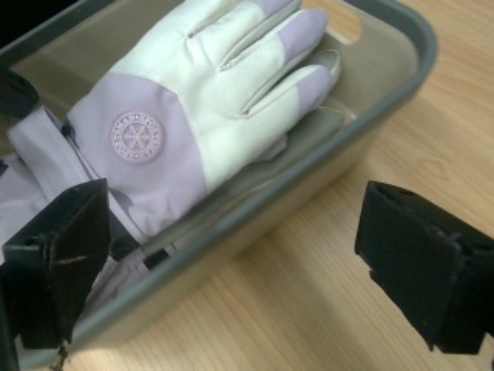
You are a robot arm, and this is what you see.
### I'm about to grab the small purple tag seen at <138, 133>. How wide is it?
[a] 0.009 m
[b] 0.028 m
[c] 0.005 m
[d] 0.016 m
[b]

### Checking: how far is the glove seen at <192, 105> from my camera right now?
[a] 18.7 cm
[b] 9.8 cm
[a]

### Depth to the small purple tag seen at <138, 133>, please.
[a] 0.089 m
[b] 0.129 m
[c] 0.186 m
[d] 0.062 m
[c]

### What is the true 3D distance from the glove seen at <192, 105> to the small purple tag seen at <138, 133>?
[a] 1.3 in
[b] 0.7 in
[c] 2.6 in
[a]

